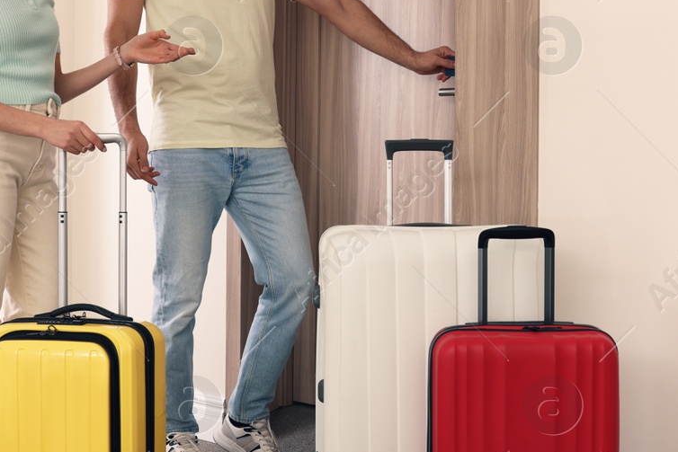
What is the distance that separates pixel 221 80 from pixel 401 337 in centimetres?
94

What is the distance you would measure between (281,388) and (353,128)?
87 cm

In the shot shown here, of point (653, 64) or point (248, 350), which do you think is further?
point (248, 350)

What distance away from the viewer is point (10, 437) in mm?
1858

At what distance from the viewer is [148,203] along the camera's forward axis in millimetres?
3202

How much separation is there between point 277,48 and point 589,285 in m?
1.31

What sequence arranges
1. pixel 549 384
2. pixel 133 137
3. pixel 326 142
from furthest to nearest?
pixel 326 142 > pixel 133 137 > pixel 549 384

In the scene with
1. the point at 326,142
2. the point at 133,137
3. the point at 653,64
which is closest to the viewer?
the point at 653,64

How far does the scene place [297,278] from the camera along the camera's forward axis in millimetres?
2505

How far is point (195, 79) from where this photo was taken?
248 cm

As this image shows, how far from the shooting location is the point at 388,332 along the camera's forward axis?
73.4 inches

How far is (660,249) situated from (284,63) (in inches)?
55.0

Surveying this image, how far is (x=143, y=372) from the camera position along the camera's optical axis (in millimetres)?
1861

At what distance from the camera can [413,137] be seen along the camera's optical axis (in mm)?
2762

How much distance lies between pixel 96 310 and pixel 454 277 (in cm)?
70

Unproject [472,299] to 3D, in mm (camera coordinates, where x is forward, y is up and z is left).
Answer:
(1893, -144, -262)

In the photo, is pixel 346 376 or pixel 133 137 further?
pixel 133 137

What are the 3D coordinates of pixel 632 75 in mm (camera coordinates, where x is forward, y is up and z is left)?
(2082, 325, -635)

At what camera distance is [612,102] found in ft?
6.93

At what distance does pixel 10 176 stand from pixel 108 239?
1.28m

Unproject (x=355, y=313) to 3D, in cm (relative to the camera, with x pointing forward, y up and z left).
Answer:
(186, -17, -3)

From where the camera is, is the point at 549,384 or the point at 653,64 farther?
the point at 653,64

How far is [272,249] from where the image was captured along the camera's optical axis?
8.27 feet
